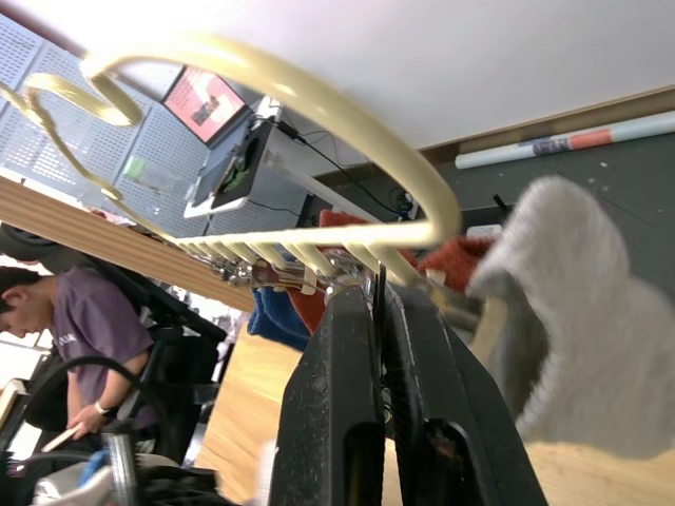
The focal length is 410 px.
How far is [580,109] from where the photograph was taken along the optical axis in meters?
1.06

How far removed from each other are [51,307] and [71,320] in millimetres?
97

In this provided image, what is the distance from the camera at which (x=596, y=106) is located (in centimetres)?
103.3

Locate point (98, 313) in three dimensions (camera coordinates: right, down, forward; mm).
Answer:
(-640, 168, 1091)

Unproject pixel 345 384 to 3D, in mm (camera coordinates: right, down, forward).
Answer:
(1, 20, 62)

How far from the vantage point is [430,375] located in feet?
0.21

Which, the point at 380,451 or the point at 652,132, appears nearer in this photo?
the point at 380,451

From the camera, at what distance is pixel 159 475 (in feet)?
0.70

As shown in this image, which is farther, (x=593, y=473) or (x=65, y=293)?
(x=65, y=293)

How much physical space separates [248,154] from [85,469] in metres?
0.98

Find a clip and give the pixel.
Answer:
[344, 266]

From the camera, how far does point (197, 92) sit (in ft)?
4.16

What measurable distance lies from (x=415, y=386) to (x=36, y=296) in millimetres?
1374

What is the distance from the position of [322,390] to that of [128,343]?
1.22 metres

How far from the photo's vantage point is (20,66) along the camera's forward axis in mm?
1295

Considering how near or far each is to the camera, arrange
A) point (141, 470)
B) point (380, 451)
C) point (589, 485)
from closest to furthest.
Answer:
point (380, 451)
point (141, 470)
point (589, 485)

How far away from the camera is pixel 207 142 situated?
146.4cm

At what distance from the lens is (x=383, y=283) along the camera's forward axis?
0.306ft
